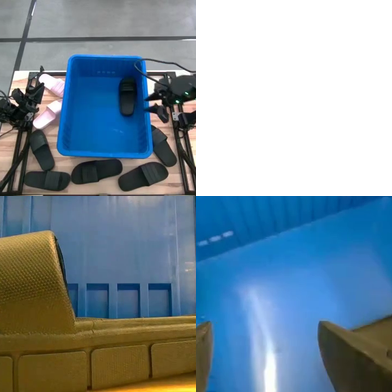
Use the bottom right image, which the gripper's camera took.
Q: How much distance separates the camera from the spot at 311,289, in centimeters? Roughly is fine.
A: 50 cm
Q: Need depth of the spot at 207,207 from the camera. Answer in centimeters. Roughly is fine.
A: 44 cm
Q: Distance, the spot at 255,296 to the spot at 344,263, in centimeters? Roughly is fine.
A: 20 cm
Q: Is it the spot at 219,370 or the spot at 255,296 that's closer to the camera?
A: The spot at 219,370
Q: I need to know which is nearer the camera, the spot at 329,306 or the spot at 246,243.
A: The spot at 329,306
